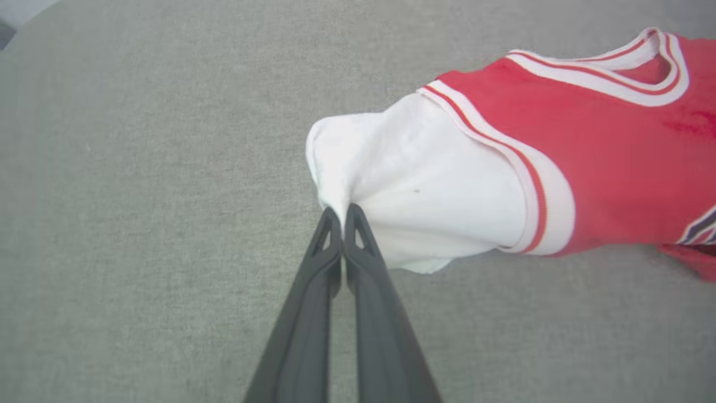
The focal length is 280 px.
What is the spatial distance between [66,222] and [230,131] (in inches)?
4.81

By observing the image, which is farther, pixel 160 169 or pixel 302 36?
pixel 302 36

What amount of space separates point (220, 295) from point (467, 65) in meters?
0.233

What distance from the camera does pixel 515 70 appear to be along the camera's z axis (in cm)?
18.5

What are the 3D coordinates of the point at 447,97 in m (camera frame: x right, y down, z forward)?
(0.055, -0.058, 0.164)

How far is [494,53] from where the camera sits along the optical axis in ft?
0.704

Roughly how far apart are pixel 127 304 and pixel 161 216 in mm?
54

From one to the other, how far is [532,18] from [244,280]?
1.018 ft

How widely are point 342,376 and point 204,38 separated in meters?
0.281

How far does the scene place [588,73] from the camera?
0.176 m

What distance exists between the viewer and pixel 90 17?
272mm

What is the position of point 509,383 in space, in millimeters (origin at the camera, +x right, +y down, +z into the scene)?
(83, 103, 141)

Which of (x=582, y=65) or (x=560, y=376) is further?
(x=582, y=65)

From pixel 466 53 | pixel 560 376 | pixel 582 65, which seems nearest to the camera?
pixel 560 376

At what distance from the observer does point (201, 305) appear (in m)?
0.152

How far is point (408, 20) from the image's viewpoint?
23.4 cm

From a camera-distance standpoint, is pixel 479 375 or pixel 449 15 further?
pixel 449 15

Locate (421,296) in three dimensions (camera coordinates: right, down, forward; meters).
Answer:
(0.037, 0.059, 0.152)

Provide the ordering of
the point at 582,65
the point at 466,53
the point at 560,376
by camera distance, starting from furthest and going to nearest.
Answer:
the point at 466,53
the point at 582,65
the point at 560,376

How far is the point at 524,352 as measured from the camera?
0.145 meters

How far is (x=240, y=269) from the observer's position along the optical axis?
0.158 meters

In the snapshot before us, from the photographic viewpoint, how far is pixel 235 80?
212 mm

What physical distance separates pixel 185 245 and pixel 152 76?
154mm
